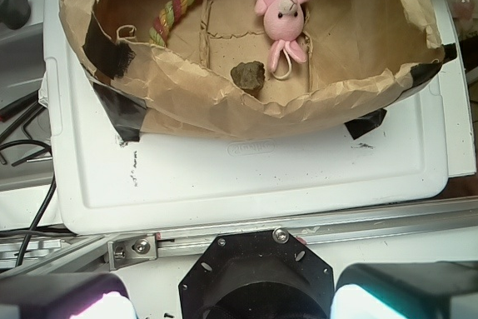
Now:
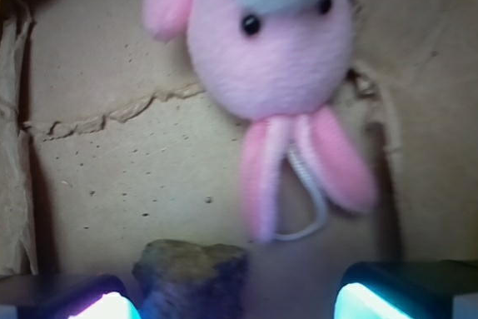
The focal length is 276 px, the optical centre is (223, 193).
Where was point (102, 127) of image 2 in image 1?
[230, 38]
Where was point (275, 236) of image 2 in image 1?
[274, 74]
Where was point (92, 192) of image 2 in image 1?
[223, 56]
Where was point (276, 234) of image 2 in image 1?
[274, 74]
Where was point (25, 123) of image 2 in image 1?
[207, 31]
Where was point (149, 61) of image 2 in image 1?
[247, 22]
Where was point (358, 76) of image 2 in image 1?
[305, 35]
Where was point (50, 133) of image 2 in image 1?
[214, 36]
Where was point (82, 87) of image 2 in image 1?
[226, 25]
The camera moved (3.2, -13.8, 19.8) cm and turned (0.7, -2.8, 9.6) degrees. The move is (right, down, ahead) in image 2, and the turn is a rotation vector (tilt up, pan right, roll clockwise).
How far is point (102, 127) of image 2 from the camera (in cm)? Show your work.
Match in image 1: (230, 38)
Lens distortion: small
Corrected for the turn = (230, 38) rotated by (-0.7, 2.8, -9.6) degrees = (218, 42)
Shift in x = 218 − 102 = 116 px
Pixels from centre = 218 − 223 = -5 px
Depth = (focal length × move right − pixels from centre × move ahead) / shift = (276 × 3.2 − (-5) × 19.8) / 116 = (883.2 − (-99)) / 116 = 982.2 / 116 = 8.5 cm
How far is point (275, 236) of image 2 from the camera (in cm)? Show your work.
Match in image 1: (274, 74)
Lens distortion: small
Corrected for the turn = (274, 74) rotated by (-0.7, 2.8, -9.6) degrees = (267, 69)
Shift in y = 69 − 236 = -167 px
Pixels from centre = 69 − 193 = -124 px
Depth = (focal length × move down − pixels from centre × move ahead) / shift = (276 × (-13.8) − (-124) × 19.8) / (-167) = (-3808.8 − (-2455.2)) / (-167) = -1353.6 / (-167) = 8.1 cm
